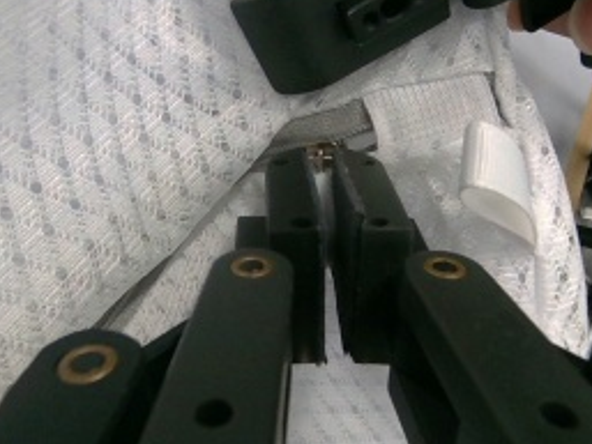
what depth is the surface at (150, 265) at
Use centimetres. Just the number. 10.5
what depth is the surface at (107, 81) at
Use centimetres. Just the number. 11.3
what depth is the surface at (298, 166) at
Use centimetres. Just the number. 10.5
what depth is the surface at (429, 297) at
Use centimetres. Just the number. 6.8
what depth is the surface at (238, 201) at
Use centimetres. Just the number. 12.0
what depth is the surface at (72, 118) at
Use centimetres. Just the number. 11.1
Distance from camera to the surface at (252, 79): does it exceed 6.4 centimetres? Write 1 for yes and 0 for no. 1
